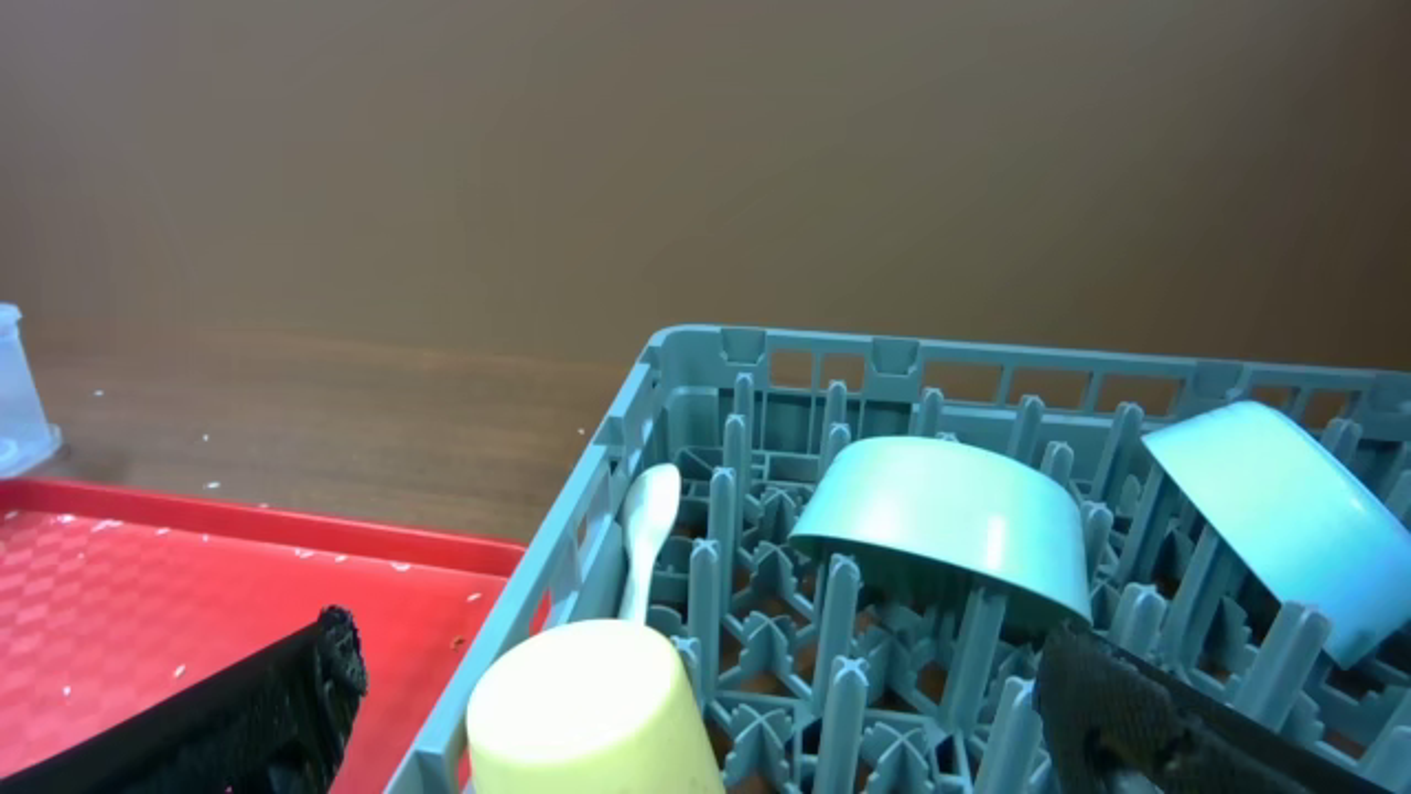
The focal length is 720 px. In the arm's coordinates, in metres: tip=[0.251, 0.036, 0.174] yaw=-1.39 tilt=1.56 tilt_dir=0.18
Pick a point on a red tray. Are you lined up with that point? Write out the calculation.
Red tray: pixel (159, 583)
Going straight down, the gripper lands: below the picture
Error right in the picture ≈ -0.285 m
Error up in the picture ≈ 0.223 m
Picture right, in the arm's axes = (cos(yaw), sin(yaw)) = (cos(-1.39), sin(-1.39)) = (0.180, -0.984)
Picture up, in the arm's axes = (-sin(yaw), cos(yaw)) = (0.984, 0.180)
Move = error right × picture right + error up × picture up = -0.285 × (0.180, -0.984) + 0.223 × (0.984, 0.180) = (0.168, 0.321) m
Target = tip + move = (0.251, 0.036) + (0.168, 0.321) = (0.419, 0.357) m
Distance to move = √(0.168² + 0.321²) = 0.362 m
Lined up (within 0.02 m)? 0.362 ≥ 0.02, so no
